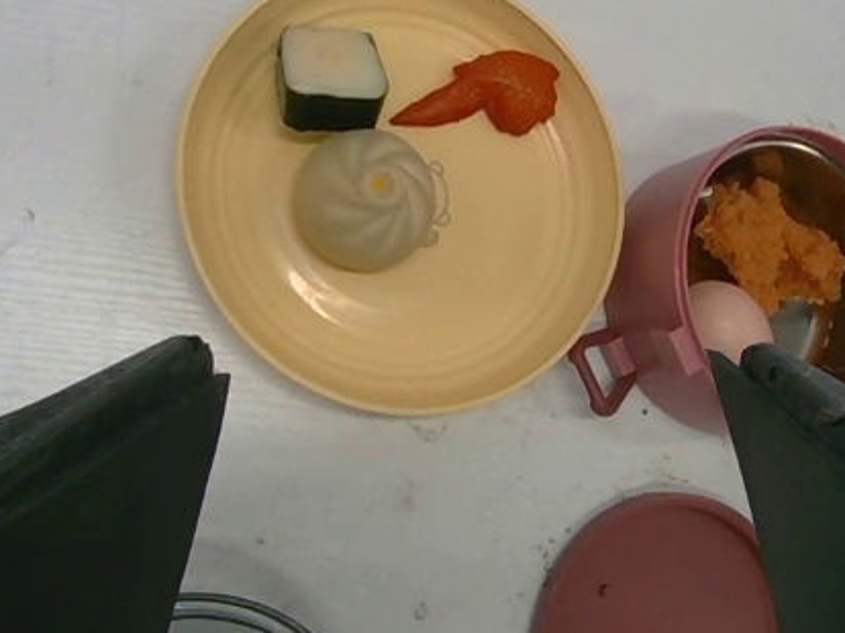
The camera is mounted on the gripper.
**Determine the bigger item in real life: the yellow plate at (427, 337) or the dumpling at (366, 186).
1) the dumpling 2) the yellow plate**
2)

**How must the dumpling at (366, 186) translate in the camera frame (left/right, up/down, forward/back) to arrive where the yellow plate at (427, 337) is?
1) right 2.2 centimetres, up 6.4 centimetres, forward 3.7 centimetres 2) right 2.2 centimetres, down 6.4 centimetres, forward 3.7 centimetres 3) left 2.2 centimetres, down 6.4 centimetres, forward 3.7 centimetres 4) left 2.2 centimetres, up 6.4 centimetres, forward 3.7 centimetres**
2)

